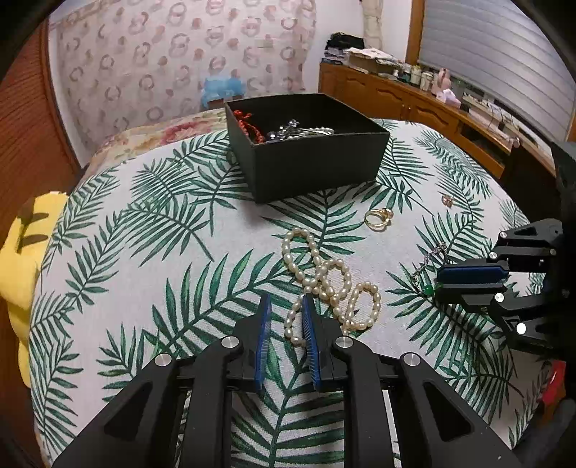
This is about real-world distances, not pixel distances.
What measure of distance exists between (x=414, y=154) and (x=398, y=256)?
20.5cm

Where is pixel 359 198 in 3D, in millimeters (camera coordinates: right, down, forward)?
(66, -43, 194)

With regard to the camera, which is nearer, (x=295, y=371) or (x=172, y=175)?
(x=295, y=371)

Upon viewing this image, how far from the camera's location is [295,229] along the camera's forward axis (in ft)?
0.537

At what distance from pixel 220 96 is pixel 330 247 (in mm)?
1947

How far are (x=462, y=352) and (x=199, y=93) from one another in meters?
2.181

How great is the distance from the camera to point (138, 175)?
0.216 metres

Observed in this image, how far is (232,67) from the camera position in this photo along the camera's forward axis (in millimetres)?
1439

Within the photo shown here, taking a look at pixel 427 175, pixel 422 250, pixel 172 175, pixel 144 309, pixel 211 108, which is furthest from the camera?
pixel 211 108

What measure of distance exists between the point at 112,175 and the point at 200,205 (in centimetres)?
17.7

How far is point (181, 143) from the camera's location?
251 millimetres

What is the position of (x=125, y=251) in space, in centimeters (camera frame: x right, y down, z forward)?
(-13.6, 0.5, 15.0)

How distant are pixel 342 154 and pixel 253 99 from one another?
0.434ft

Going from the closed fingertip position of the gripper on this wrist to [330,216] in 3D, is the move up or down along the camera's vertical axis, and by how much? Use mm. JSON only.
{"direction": "up", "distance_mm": 58}

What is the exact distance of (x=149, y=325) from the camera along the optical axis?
116 mm

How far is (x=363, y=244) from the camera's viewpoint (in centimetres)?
16.2

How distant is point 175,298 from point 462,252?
241 millimetres

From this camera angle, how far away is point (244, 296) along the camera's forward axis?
134mm

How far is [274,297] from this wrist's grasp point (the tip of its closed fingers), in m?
0.009

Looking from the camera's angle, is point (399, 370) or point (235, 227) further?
point (235, 227)

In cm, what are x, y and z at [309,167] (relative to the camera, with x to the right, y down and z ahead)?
(1.7, -6.2, 16.9)

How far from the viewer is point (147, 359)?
0.103 metres

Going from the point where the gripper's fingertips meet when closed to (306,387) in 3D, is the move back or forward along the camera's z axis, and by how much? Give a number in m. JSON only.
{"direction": "back", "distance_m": 0.029}

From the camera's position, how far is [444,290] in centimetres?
12.3

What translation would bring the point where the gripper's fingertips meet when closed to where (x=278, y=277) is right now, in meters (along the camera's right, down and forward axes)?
(-0.006, -0.014, 0.013)

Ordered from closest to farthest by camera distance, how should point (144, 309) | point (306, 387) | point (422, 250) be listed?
point (306, 387) → point (144, 309) → point (422, 250)

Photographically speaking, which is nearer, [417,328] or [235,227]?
[417,328]
